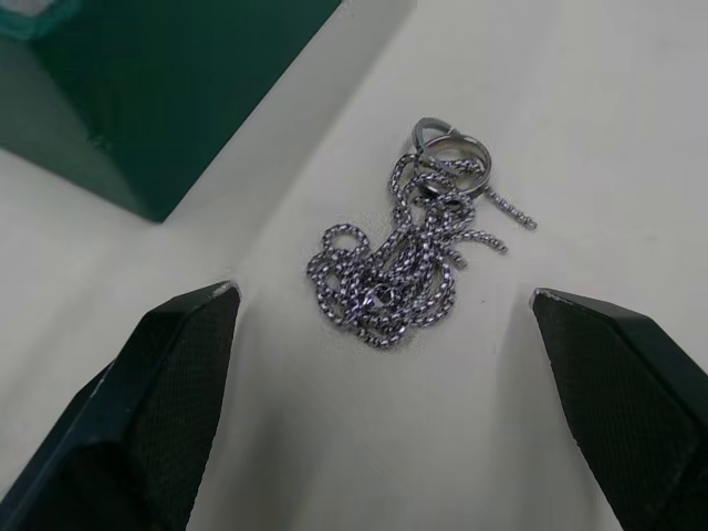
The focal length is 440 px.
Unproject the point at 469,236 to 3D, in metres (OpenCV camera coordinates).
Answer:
(0.031, -0.007, 0.116)

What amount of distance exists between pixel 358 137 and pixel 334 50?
1.64 inches

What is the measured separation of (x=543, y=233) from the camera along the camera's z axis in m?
0.118

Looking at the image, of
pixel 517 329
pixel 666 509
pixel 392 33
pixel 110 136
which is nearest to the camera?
pixel 666 509

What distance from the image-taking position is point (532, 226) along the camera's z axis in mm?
119

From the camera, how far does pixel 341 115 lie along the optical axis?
0.446 feet

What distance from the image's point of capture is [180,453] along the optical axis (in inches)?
2.64

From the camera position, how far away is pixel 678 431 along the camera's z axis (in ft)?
0.192

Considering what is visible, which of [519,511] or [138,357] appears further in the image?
[519,511]

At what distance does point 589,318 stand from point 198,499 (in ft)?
0.272

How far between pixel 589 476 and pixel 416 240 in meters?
0.064

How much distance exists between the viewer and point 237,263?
4.39 inches

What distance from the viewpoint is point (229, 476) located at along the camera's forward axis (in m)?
0.087

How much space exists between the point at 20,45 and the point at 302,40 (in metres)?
0.099

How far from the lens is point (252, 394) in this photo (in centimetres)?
9.6

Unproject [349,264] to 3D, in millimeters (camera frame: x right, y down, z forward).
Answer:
(-1, 1, 109)

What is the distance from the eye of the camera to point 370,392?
0.098 metres

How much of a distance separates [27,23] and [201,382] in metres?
0.062

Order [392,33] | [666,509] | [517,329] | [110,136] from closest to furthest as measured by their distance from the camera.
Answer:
[666,509] < [110,136] < [517,329] < [392,33]

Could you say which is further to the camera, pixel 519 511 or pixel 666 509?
pixel 519 511

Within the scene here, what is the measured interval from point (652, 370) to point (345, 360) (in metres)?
0.060

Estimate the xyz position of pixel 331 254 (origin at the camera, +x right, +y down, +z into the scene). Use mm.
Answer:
(-6, -2, 111)
